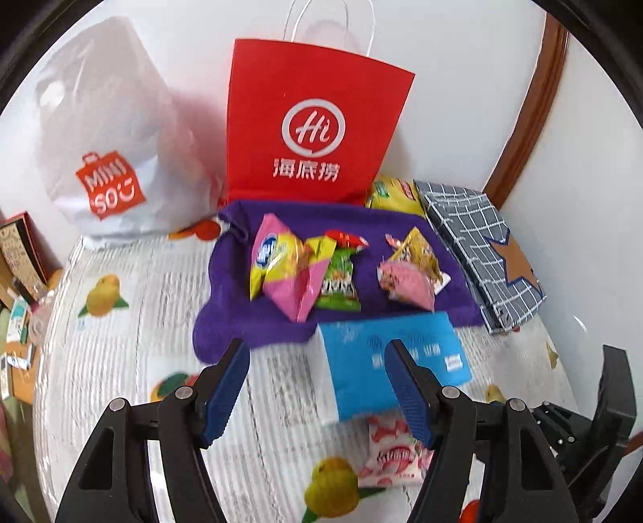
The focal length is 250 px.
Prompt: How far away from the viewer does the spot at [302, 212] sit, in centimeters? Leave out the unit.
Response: 36.8

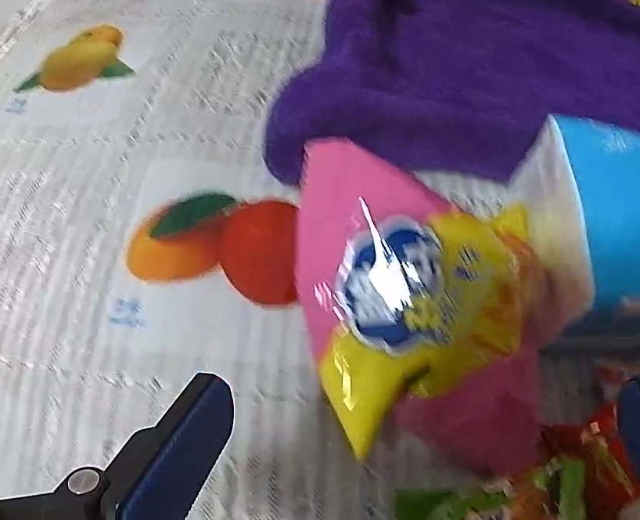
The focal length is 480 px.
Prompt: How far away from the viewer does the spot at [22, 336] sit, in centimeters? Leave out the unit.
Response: 17.4

